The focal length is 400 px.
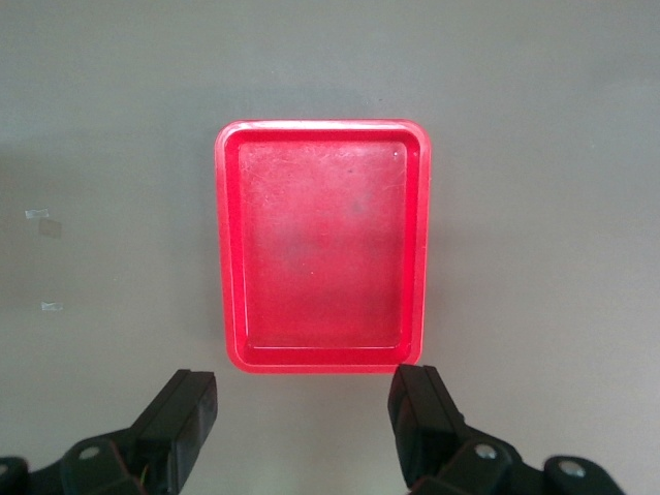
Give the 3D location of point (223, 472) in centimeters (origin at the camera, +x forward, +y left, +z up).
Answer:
(61.9, 16.6, -35.2)

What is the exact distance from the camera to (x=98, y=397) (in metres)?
0.595

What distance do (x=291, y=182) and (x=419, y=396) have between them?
401mm

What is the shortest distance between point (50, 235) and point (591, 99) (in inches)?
28.91

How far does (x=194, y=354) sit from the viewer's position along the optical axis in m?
0.578

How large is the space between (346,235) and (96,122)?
0.355 meters

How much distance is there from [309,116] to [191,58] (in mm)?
162

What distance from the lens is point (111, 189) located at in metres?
0.531

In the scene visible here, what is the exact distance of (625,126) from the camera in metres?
0.504

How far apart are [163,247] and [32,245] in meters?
0.183

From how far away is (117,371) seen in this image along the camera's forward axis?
1.922ft

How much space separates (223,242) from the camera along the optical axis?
51.5 centimetres

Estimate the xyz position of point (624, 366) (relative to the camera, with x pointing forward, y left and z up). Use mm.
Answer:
(573, -428, -173)

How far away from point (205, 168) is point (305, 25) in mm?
218

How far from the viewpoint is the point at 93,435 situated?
61.1 centimetres

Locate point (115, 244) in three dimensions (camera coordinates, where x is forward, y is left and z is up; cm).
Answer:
(54.6, 29.4, 0.4)

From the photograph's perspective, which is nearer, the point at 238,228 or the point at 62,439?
the point at 238,228

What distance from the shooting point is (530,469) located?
11.3 cm

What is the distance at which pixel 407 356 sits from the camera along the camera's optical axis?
55.2 cm

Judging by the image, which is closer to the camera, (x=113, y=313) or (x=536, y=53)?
(x=536, y=53)

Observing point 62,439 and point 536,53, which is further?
point 62,439
